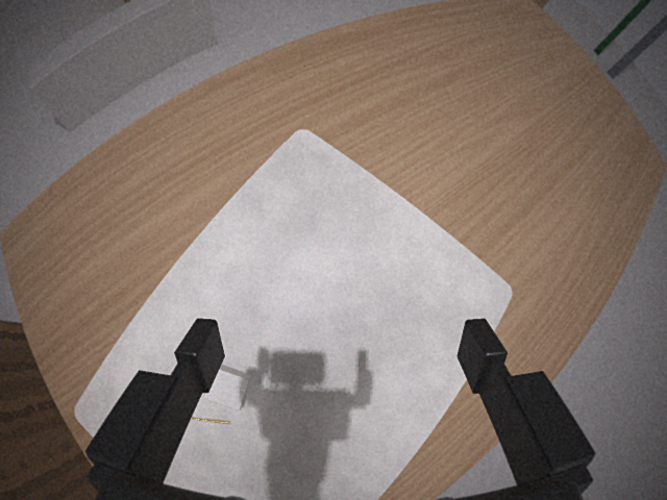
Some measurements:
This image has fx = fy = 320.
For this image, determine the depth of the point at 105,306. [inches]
It's 12.4in away.

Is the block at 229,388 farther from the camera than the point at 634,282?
no

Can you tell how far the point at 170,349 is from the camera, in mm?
It's roughly 316mm from the lens.

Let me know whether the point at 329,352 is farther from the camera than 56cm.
no

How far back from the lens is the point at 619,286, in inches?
51.0in, roughly.

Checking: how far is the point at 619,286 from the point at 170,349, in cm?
The distance is about 202.3cm.

